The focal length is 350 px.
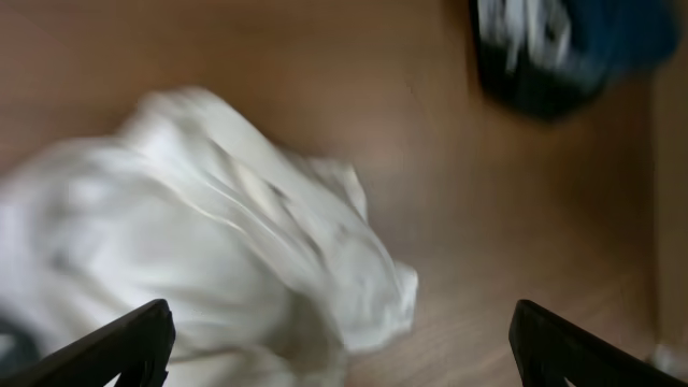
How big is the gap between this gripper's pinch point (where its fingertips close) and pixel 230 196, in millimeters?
166

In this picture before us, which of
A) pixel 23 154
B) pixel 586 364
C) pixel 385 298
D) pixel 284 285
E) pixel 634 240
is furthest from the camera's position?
pixel 634 240

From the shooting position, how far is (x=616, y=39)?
383mm

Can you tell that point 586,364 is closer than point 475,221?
Yes

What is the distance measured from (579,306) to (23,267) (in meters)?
0.605

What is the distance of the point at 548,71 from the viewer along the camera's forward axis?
1.248ft

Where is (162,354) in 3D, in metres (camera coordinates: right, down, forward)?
(-0.048, 0.042, 0.091)

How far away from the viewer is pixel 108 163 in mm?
203

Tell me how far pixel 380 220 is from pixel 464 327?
164 mm

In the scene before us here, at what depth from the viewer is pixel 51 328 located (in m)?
0.191

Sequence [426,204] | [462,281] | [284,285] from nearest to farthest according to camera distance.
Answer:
[284,285]
[426,204]
[462,281]

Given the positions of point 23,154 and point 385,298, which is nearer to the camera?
point 23,154

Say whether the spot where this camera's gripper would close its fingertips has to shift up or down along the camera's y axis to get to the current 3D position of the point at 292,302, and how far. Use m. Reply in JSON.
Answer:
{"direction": "down", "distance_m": 0.048}

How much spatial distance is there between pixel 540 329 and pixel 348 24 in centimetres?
26.9

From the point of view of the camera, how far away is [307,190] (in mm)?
268

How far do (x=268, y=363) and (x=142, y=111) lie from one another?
0.633ft

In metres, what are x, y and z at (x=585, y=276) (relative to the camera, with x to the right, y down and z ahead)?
(0.346, 0.118, 0.497)

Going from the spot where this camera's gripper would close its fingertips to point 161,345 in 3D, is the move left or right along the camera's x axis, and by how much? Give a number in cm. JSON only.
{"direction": "left", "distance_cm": 4.6}

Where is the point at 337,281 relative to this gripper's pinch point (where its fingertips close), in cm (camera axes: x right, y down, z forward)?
(-0.5, 3.6, 18.7)

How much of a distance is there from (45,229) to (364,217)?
210 millimetres

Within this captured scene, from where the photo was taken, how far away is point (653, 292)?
60.0 centimetres

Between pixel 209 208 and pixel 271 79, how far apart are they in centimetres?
10.2

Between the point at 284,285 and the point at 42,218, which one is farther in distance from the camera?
the point at 284,285

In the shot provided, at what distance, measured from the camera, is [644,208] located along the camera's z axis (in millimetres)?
595

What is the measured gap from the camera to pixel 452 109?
1.143 ft

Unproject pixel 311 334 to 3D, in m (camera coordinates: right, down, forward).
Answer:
(-0.026, 0.110, 0.273)

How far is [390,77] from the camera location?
30.8cm
